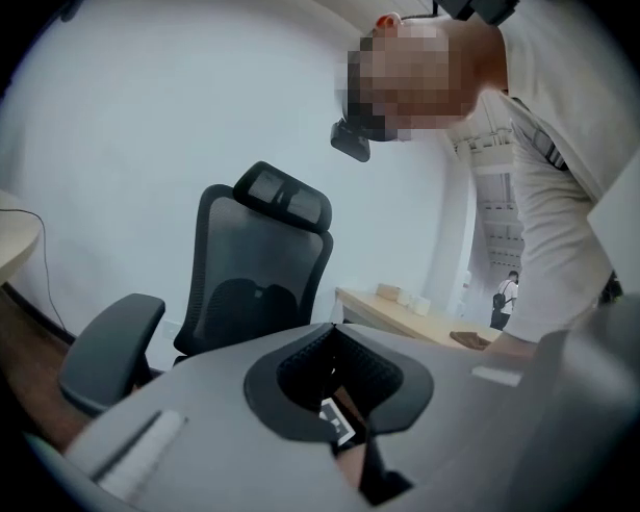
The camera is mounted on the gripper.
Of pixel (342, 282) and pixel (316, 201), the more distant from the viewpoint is pixel (342, 282).
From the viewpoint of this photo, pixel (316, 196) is 63.4 cm away.
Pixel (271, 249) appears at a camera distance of 61.0 cm.
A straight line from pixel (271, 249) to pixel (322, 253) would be 22.5 cm long.
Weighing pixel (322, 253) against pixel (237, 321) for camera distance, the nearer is pixel (237, 321).
